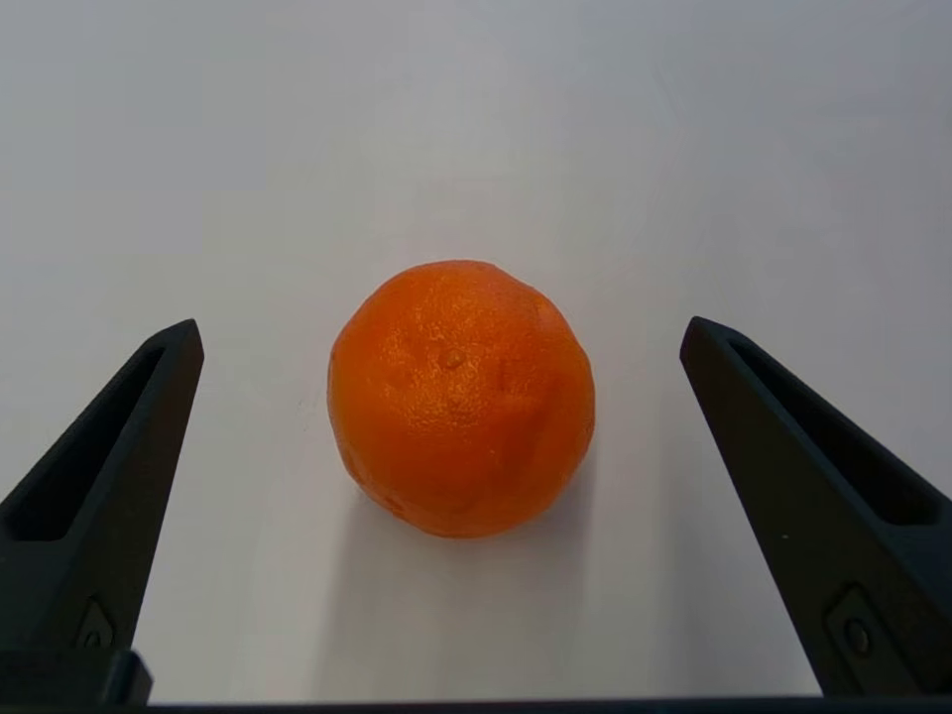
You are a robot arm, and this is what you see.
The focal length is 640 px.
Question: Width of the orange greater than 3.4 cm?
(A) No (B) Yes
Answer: (B) Yes

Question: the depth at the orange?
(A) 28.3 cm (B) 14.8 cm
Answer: (B) 14.8 cm

